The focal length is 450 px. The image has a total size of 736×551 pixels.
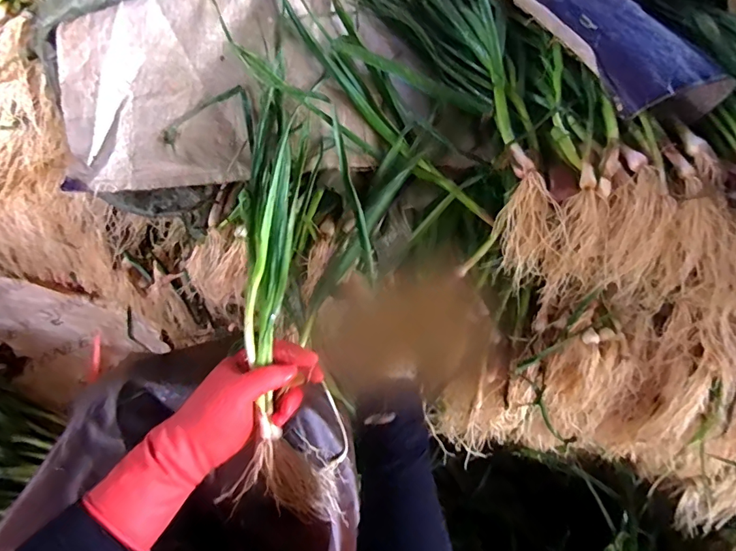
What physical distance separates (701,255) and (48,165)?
0.75m

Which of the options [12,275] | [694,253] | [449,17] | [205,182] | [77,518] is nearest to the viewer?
[77,518]

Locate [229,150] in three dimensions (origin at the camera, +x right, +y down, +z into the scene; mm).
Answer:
(-162, -148, 528)

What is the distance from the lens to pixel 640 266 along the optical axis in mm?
450

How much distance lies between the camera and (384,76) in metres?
0.54

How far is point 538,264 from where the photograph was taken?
19.26 inches

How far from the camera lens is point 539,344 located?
472 mm

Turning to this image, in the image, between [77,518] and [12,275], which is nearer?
[77,518]

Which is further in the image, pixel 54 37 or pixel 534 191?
pixel 54 37

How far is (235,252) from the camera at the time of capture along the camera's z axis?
51.8 cm

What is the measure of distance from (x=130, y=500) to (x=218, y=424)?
8.3cm

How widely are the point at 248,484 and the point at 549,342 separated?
0.32 metres

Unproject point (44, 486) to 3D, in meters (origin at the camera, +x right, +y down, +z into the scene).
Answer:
(-0.302, 0.196, 0.437)

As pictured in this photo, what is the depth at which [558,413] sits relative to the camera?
19.48 inches

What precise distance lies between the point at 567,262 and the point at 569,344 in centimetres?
8.5

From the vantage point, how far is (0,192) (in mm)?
567

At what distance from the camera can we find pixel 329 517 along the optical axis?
0.46m

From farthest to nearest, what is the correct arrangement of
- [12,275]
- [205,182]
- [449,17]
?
[12,275]
[449,17]
[205,182]

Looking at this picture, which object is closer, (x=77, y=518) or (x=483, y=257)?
(x=77, y=518)

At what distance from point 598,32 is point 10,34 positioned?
68.0 cm

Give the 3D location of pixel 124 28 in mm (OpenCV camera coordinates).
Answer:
(-305, -311, 559)

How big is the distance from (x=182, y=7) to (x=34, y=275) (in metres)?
0.51

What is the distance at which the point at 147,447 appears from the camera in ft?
1.26
